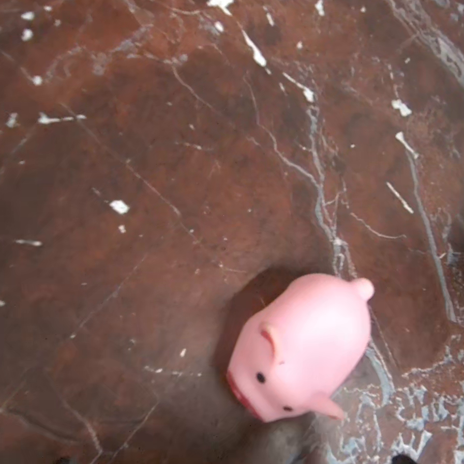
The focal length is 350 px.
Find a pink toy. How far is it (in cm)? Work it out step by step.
Location: (303, 341)
Opposite edges: (275, 419), (325, 275)
Size in pixels = √((325 − 275)² + (419 − 275)²) = 152 px
Physical size ≈ 4.3 cm
Depth = focal length × physical size / size in pixels = 350 × 4.3 / 152 = 9.9 cm
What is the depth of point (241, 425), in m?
0.115
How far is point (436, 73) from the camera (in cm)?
14.8
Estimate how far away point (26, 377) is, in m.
0.102
